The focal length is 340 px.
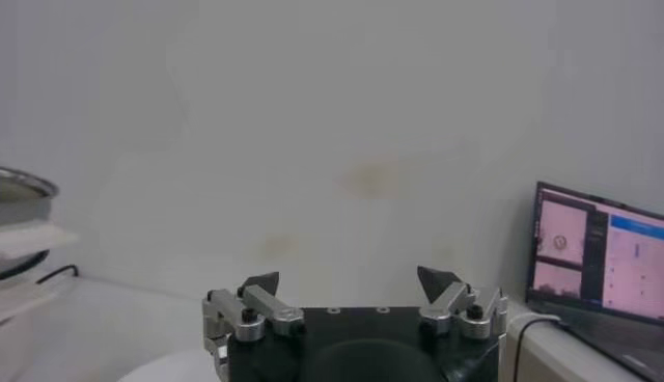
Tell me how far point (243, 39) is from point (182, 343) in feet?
1.817

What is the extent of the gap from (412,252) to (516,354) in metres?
0.273

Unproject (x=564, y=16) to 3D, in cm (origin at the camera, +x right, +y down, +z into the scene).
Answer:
(49.4, -38.8, 72.5)

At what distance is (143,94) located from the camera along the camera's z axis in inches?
25.69

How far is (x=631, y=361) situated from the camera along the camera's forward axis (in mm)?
468

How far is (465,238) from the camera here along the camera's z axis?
2.421 feet

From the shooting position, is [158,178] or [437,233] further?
[437,233]

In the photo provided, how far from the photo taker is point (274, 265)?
0.698 m

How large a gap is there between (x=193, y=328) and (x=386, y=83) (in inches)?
22.99

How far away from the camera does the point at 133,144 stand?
65.7 cm

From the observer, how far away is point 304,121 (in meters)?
0.686

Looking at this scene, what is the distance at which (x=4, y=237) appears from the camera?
0.956 ft

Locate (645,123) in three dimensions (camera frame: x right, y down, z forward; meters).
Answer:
(0.703, -0.167, 0.764)

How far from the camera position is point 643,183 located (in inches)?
30.49

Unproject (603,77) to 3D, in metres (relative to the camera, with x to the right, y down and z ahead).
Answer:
(0.592, -0.264, 0.744)

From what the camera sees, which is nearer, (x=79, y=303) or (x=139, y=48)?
(x=79, y=303)

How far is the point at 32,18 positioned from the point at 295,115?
507 mm

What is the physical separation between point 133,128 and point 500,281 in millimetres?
828

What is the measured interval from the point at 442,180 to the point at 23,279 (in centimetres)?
67.2

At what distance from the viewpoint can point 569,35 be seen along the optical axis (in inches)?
28.72
